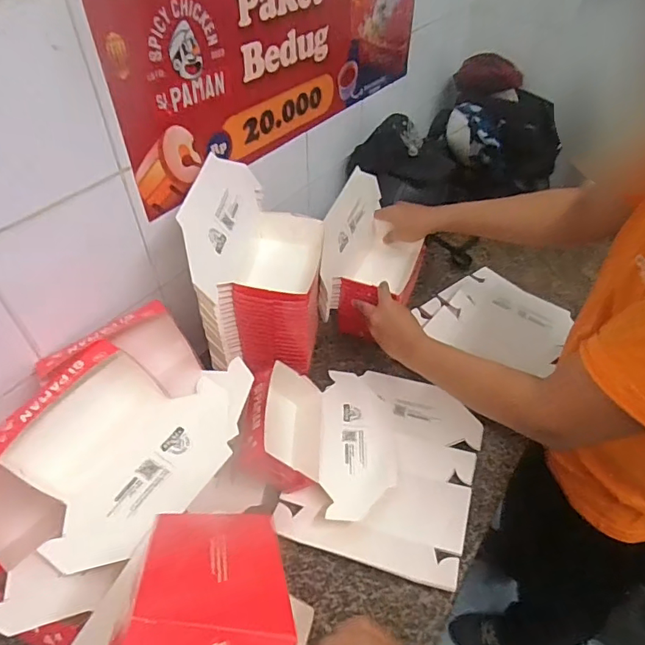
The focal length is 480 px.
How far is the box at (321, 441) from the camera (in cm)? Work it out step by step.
Edge pixels: (330, 372), (329, 520)
Real size ≈ 24.1 cm
Apparent size = sqrt((330 - 329)^2 + (520 - 372)^2) = 148 px
Depth = focal length * real size / apparent size = 480 * 24.1 / 148 = 78.2 cm
